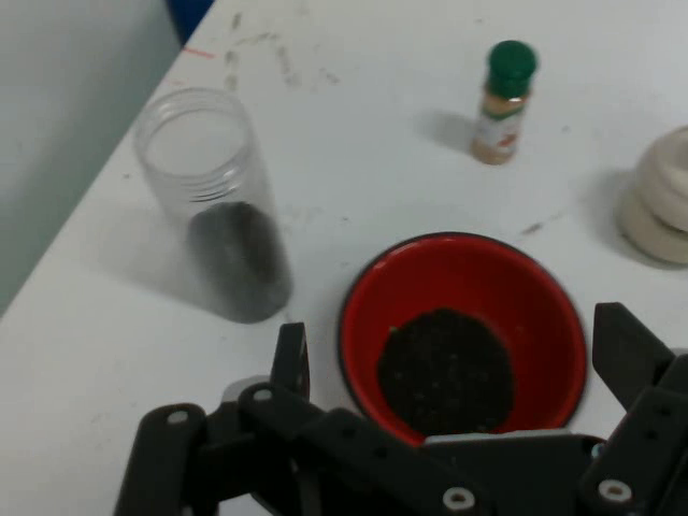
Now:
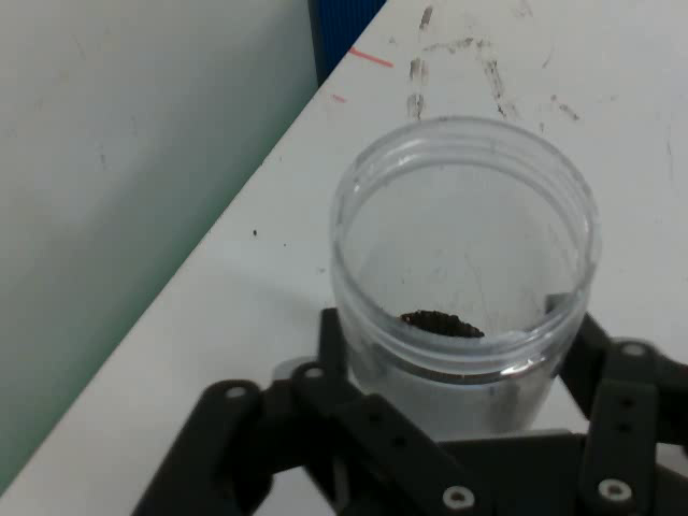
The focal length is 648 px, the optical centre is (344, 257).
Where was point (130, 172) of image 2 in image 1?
[39, 154]
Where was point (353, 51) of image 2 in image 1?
[185, 49]
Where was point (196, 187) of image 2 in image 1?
[94, 163]
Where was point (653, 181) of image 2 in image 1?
[382, 117]
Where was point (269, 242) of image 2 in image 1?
[136, 183]
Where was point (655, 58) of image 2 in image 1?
[389, 35]
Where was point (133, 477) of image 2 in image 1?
[62, 330]
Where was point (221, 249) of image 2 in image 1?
[105, 191]
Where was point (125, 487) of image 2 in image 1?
[57, 336]
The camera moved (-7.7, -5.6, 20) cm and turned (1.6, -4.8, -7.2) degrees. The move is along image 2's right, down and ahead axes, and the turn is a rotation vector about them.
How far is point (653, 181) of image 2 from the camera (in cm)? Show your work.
Same point in image 1: (382, 117)
Lens distortion: small
Corrected for the turn = (382, 117) rotated by (-1.6, 4.8, 7.2) degrees = (453, 144)
Shift in x = 453 - 653 = -200 px
Pixels from centre = 453 - 344 = 109 px
Depth = (focal length * move right - pixels from centre * move ahead) / shift = (648 * (-7.7) - 109 * 20) / (-200) = (-4989.6 - 2180) / (-200) = -7169.6 / (-200) = 35.8 cm
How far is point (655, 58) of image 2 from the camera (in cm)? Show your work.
Same point in image 1: (389, 35)
Lens distortion: small
Corrected for the turn = (389, 35) rotated by (-1.6, 4.8, 7.2) degrees = (470, 63)
Shift in x = 470 - 655 = -185 px
Pixels from centre = 470 - 344 = 126 px
Depth = (focal length * move right - pixels from centre * move ahead) / shift = (648 * (-7.7) - 126 * 20) / (-185) = (-4989.6 - 2520) / (-185) = -7509.6 / (-185) = 40.6 cm
